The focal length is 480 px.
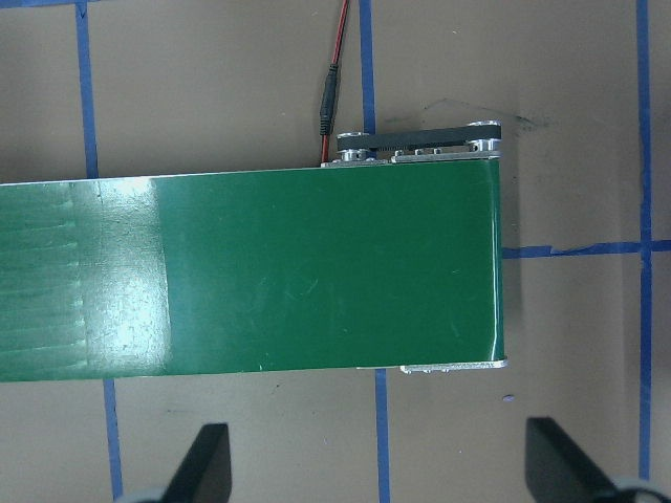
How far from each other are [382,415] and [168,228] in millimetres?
245

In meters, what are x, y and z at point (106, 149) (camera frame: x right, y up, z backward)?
(-0.204, 0.086, -0.420)

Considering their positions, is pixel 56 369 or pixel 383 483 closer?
pixel 56 369

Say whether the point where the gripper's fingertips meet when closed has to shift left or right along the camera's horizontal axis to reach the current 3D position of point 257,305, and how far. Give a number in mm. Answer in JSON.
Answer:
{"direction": "left", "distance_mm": 75}

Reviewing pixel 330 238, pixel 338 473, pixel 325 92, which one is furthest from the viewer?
pixel 338 473

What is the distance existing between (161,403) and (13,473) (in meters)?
0.155

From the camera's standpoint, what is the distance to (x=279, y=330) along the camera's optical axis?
0.368 meters

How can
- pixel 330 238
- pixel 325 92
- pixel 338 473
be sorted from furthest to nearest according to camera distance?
1. pixel 338 473
2. pixel 325 92
3. pixel 330 238

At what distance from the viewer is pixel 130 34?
1.357 ft

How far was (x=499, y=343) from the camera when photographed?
0.366 metres

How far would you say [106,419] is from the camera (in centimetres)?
43.7

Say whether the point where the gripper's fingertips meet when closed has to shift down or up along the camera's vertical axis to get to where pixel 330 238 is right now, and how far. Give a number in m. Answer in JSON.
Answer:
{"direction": "up", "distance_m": 0.068}

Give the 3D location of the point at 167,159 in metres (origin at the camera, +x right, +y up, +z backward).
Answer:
(-0.152, 0.077, -0.421)

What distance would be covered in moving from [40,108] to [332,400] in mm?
362

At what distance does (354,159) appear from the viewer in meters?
0.380

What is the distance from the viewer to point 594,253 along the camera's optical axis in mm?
426

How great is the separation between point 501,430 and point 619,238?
0.656 feet

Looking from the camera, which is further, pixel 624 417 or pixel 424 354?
pixel 624 417

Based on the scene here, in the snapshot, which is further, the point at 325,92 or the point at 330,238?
the point at 325,92

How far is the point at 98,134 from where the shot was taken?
41.9 cm

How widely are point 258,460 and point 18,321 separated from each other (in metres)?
0.230

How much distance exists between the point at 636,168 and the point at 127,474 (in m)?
0.531

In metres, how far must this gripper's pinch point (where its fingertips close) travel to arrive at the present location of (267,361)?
0.222

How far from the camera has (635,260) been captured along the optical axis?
0.426 m

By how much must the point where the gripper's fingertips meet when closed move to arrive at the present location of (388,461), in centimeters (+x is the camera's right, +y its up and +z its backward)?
(3.2, -13.3, -28.0)

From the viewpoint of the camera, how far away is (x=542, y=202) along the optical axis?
423mm

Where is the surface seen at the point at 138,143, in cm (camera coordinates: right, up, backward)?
(-17.6, 9.2, -42.0)
